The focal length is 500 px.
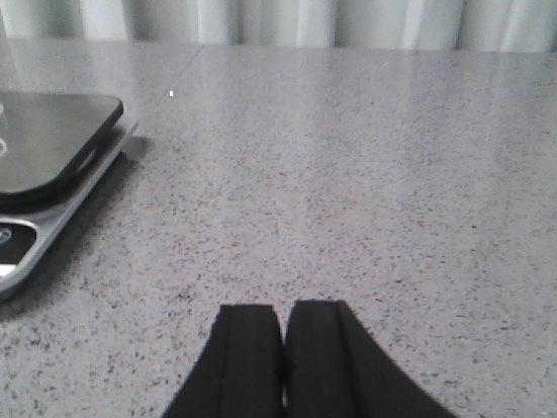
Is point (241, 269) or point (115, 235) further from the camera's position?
point (115, 235)

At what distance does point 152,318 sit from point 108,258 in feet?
0.177

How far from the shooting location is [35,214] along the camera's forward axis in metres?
0.257

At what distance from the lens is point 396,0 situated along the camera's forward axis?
65.0 centimetres

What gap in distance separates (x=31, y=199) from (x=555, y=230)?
29.1 centimetres

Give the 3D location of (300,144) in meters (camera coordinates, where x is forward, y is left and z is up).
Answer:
(0.394, -0.018, 0.051)

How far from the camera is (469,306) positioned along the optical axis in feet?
0.778

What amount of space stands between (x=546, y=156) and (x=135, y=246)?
0.307 metres

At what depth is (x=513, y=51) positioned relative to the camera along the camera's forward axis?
654 mm

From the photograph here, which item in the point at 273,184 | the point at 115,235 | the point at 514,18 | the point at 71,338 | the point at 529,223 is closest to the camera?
the point at 71,338

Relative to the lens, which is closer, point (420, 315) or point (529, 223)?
point (420, 315)

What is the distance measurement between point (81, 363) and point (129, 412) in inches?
1.33

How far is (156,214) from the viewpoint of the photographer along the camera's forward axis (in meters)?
0.300

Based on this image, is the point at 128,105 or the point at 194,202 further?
the point at 128,105

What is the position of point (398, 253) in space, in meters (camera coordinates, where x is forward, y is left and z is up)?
(0.271, -0.065, -0.024)

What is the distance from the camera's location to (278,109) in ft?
1.511

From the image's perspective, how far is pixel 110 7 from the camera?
0.648 m

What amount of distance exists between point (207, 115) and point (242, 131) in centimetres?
4.7

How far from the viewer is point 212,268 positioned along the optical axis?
0.843 feet

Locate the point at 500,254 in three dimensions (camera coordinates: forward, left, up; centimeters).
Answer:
(27.3, -12.0, -2.5)

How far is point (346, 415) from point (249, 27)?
664mm

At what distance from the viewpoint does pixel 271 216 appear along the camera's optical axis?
30.2 centimetres

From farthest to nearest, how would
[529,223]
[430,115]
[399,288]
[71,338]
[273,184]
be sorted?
1. [430,115]
2. [273,184]
3. [529,223]
4. [399,288]
5. [71,338]
